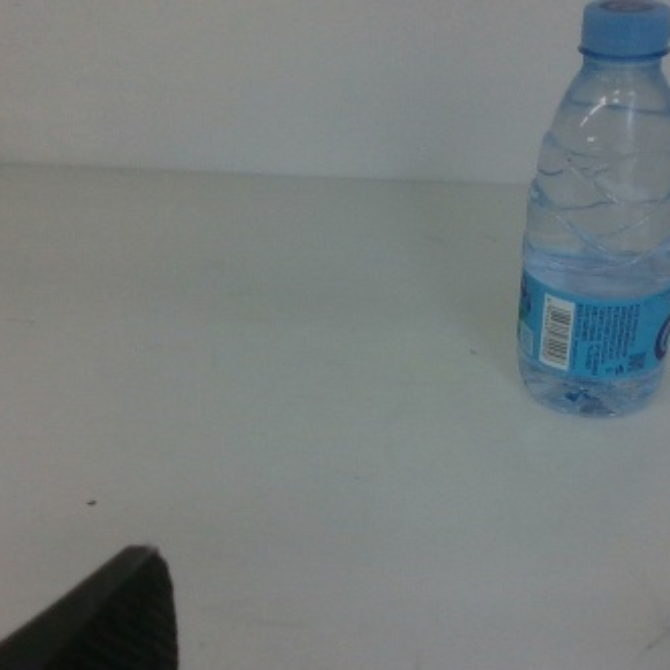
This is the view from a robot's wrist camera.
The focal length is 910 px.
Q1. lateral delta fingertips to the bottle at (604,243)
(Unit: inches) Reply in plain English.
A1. With respect to the gripper tips, the lateral displacement of the bottle at (604,243) is 2.7 in to the right.

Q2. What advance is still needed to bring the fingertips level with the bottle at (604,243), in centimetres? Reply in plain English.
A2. Measured along the approach axis, the fingertips are short of the bottle at (604,243) by 23.6 cm.

